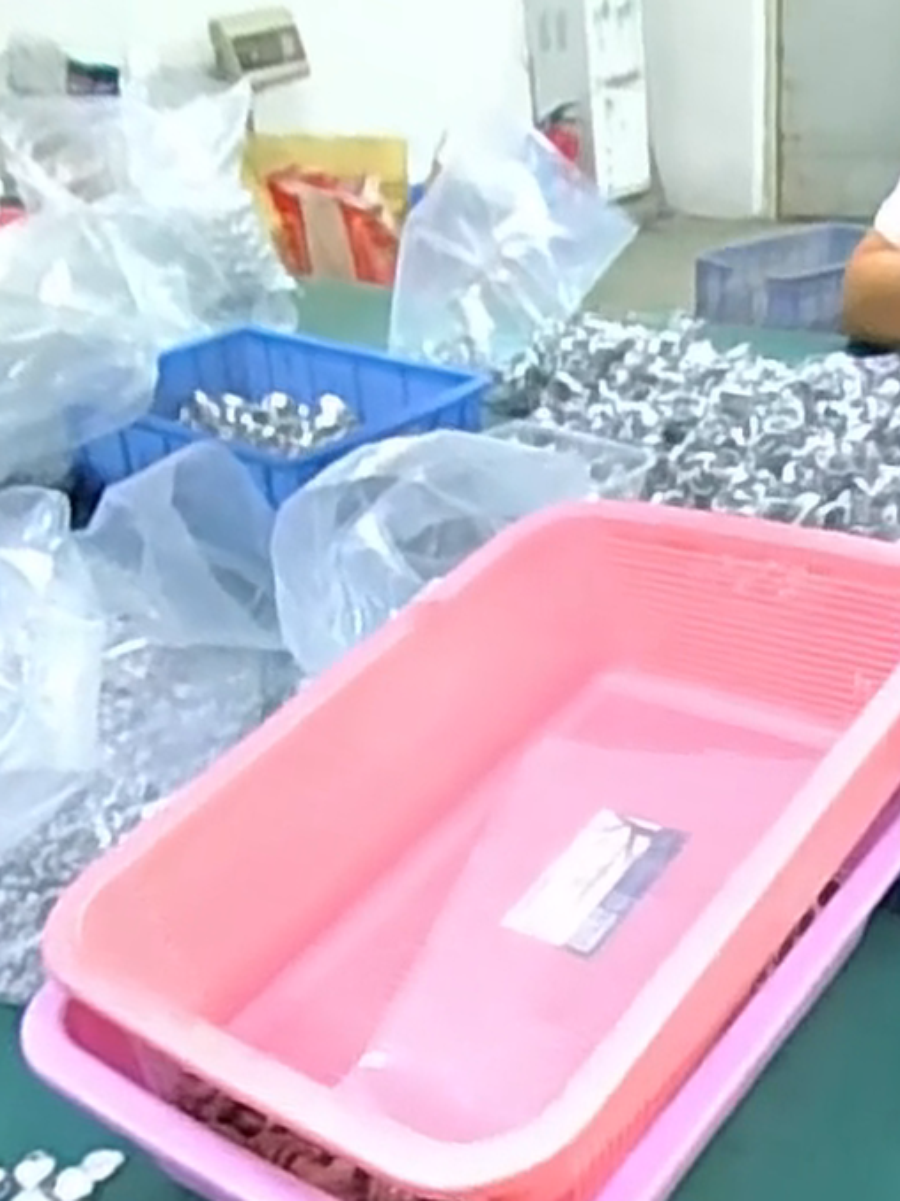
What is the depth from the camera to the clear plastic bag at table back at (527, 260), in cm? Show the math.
Opposite edges: (552, 145), (391, 352)
Actual span across the line of sight ≈ 24.7 cm
Span in the image = sqrt((552 - 391)^2 + (352 - 145)^2) = 262 px
Focal length ≈ 1400 px
Depth = focal length * actual span / span in the image = 1400 * 24.7 / 262 = 132.0 cm
